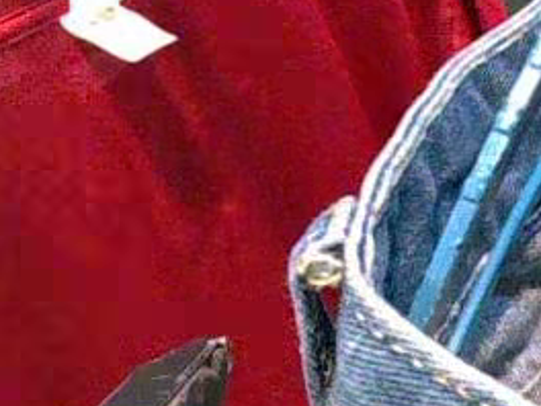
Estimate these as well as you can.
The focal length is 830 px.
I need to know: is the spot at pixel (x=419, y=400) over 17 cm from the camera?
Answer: no
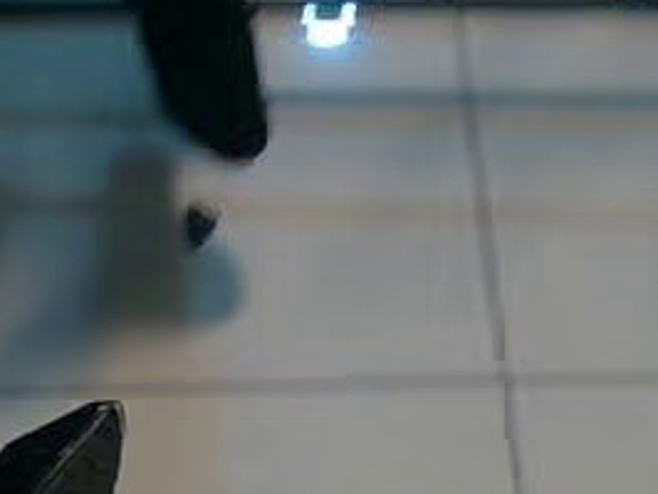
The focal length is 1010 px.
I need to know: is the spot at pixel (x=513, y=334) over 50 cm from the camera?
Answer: yes
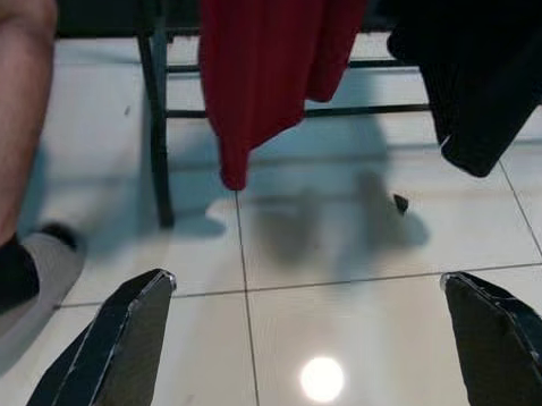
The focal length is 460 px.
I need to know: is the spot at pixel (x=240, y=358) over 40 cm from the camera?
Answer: yes
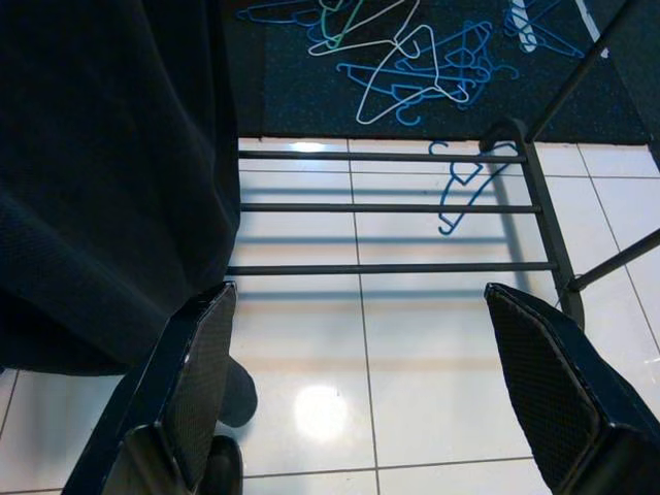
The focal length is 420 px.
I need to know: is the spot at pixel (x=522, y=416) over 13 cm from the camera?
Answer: no
